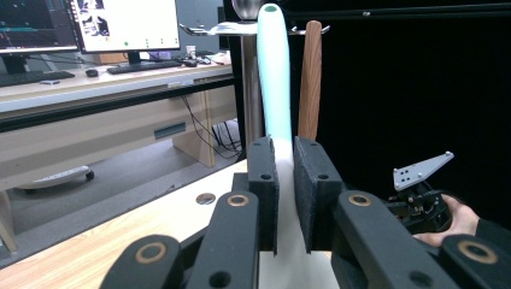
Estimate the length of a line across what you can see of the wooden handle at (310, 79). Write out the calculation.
Actual size ≈ 1.7 cm
Endpoints: (301, 79), (320, 80)
Size in the image = sqrt((320 - 301)^2 + (80 - 79)^2) = 19 px
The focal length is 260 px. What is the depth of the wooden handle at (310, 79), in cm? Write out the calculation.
Distance from the camera = focal length * actual size / size in the image = 260 * 1.7 / 19 = 23.3 cm
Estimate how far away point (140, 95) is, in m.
1.136
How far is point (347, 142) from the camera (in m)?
1.332
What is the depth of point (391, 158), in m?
1.190
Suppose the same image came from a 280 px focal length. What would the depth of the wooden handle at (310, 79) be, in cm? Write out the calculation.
Distance from the camera = focal length * actual size / size in the image = 280 * 1.7 / 19 = 25.1 cm
